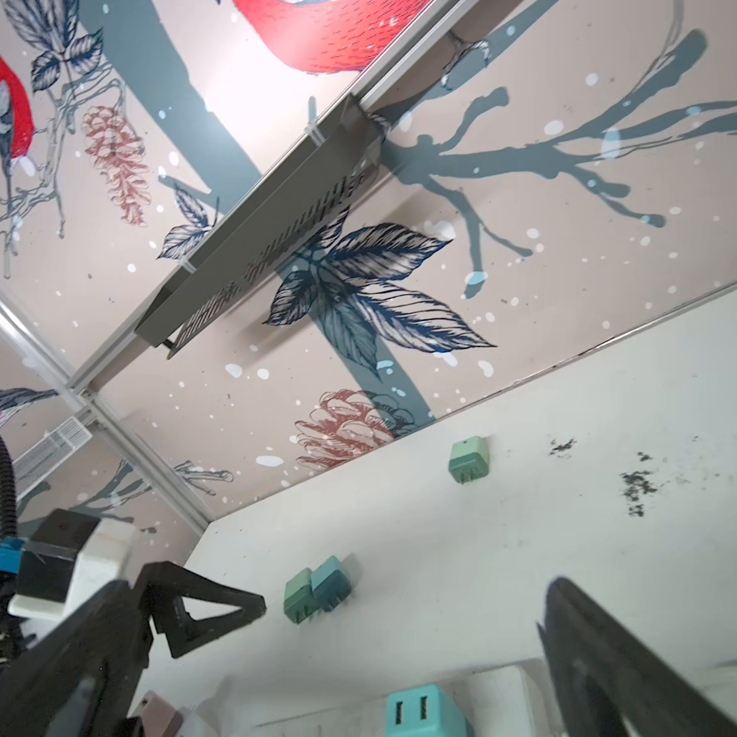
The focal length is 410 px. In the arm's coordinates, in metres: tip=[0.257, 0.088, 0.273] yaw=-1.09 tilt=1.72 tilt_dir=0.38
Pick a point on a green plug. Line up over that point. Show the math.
Green plug: at (470, 451)
Where the gripper would land: below the picture
Offset right in the picture ≈ 0.035 m
Offset up in the picture ≈ 0.372 m
Picture right, in the arm's axes = (cos(yaw), sin(yaw)) = (cos(-1.09), sin(-1.09)) = (0.462, -0.887)
Picture up, in the arm's axes = (-sin(yaw), cos(yaw)) = (0.887, 0.462)
Move = offset right * picture right + offset up * picture up = 0.035 * (0.462, -0.887) + 0.372 * (0.887, 0.462) = (0.346, 0.141) m
Goal = tip + move = (0.257, 0.088) + (0.346, 0.141) = (0.603, 0.229) m
Length of the move = sqrt(0.346^2 + 0.141^2) = 0.374 m
Lined up already (within 0.02 m)? 0.374 >= 0.02, so no
